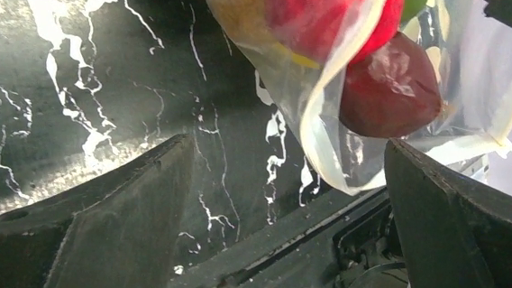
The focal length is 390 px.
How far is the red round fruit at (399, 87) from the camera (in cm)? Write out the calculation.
True size ≈ 5.8 cm
Opposite edges: (344, 125), (431, 66)
Size in the image = √((431 - 344)² + (125 - 66)²) = 105 px
Distance = focal length × true size / size in the image = 390 × 5.8 / 105 = 21.5 cm
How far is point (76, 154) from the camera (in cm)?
22.4
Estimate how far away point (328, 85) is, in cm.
15.5
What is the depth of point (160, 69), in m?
0.259
